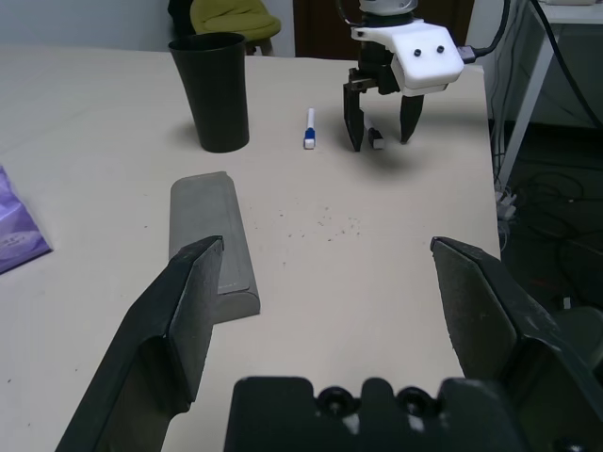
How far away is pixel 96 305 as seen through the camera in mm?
263

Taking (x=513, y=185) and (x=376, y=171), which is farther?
(x=513, y=185)

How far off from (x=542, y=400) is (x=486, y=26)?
85.69 inches

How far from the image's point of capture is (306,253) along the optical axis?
0.29 meters

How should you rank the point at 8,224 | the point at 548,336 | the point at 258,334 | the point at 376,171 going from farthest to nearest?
the point at 376,171, the point at 8,224, the point at 258,334, the point at 548,336

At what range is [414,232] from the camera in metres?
0.31

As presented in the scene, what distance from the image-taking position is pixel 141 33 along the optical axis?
203.4 cm

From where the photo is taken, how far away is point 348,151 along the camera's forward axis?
42.6 cm

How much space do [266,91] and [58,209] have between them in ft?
1.19

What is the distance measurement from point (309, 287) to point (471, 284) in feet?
0.58

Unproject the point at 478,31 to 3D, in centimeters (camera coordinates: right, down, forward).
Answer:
(87.7, -97.2, 182.8)

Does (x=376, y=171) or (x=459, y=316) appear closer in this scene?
(x=459, y=316)

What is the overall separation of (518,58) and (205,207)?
194.6 centimetres

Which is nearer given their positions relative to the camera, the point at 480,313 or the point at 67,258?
the point at 480,313

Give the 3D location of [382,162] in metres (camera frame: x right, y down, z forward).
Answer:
(0.087, -0.070, 0.401)

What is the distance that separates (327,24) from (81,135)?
1.90m

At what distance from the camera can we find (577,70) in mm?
1769

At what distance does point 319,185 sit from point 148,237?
16.7 cm

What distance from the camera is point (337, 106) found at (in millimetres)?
534

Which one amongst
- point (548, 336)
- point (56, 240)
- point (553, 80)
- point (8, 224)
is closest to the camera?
point (548, 336)

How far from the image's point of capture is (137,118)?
53.6cm

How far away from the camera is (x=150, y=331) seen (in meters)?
0.08

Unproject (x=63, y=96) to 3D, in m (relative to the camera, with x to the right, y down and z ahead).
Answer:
(-0.406, -0.222, 0.626)
